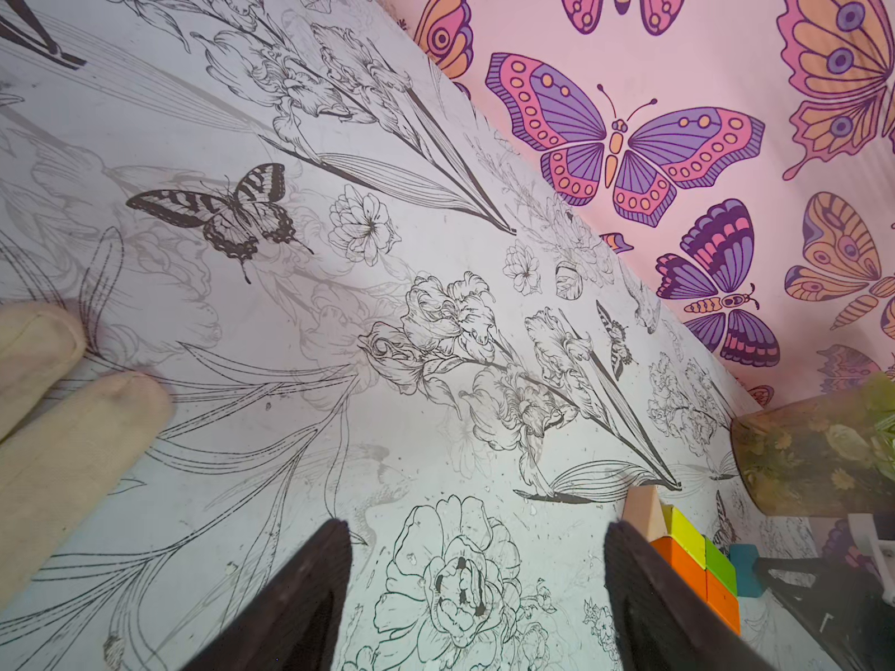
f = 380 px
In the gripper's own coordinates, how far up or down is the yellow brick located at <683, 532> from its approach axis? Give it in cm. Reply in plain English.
In the gripper's own frame, the vertical correction needed to align with the yellow brick located at <683, 532> is 23.7 cm down.
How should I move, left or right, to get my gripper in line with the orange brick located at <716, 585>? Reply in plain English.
Aligning the TCP with the orange brick located at <716, 585> requires a shift to the right.
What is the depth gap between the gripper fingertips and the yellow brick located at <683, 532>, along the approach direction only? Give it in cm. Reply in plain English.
Ignoring sideways offset, the yellow brick located at <683, 532> is ahead of the fingertips along the tool axis by 17.6 cm.
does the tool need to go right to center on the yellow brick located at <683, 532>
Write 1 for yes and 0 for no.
1
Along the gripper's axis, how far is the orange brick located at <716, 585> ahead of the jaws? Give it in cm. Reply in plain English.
The remaining forward travel before the fingers are even with the orange brick located at <716, 585> is 15.7 cm.
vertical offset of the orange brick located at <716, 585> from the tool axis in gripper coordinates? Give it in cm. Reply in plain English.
The gripper's vertical error to the orange brick located at <716, 585>, expressed in its own frame, is 28.3 cm down.
